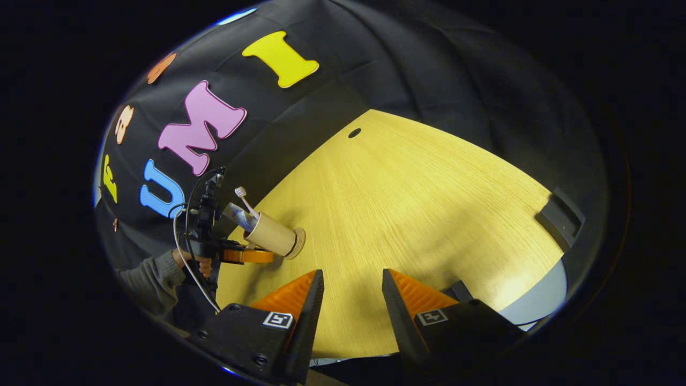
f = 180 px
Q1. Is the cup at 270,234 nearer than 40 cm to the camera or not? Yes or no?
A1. Yes.

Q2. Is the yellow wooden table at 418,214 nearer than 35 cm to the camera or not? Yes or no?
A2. Yes.

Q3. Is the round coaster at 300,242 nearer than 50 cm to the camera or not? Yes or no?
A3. Yes.

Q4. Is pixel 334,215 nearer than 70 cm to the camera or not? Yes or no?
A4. Yes.

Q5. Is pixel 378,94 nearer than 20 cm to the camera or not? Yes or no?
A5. No.

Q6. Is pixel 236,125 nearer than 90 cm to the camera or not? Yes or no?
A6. Yes.

